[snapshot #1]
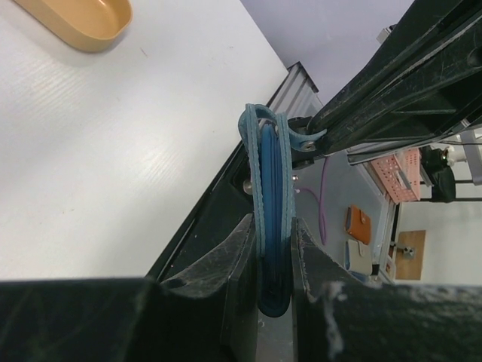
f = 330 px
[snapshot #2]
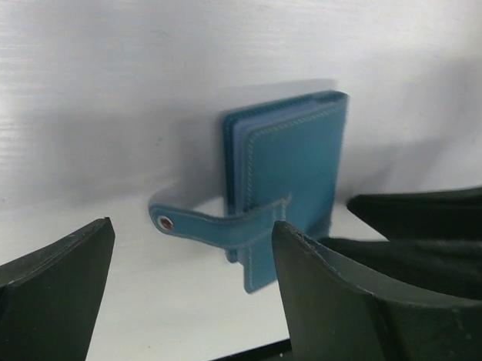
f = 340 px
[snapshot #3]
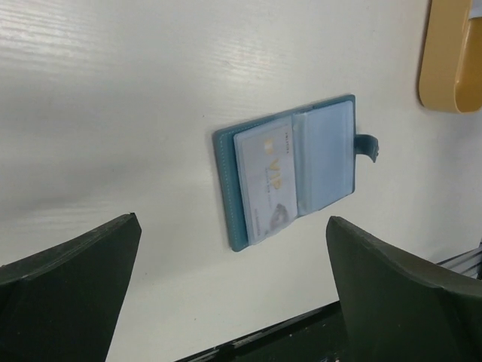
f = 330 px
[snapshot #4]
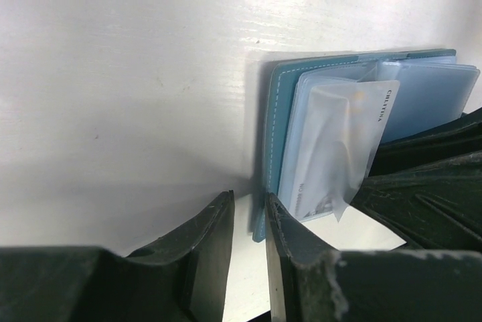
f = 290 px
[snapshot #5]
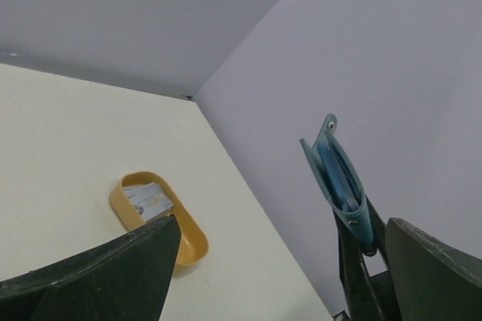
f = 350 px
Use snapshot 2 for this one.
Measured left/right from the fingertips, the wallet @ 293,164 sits 51 mm right.
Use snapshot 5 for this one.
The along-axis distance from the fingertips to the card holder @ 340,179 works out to 75 mm.
